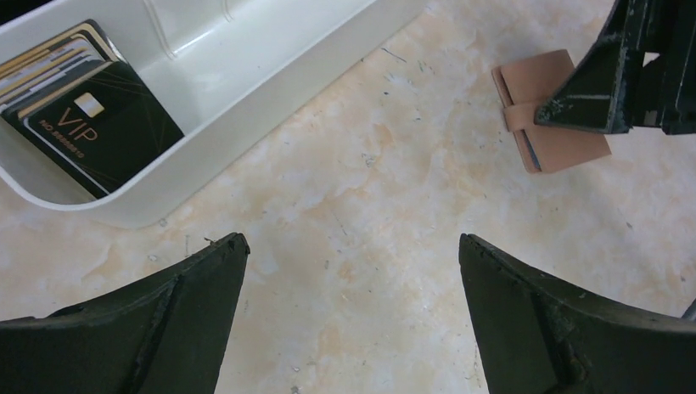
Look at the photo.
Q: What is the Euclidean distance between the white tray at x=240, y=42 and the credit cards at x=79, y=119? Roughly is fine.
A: 0.14 meters
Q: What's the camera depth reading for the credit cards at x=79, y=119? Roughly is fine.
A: 0.20 meters
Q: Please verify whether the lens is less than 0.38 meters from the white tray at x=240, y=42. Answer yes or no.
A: Yes
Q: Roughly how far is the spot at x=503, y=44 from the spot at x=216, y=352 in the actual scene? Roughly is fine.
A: 0.36 meters
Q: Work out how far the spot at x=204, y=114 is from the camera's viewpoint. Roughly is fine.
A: 0.27 meters
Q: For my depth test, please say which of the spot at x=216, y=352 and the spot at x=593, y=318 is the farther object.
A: The spot at x=216, y=352
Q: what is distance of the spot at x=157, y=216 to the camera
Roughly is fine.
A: 0.23 meters
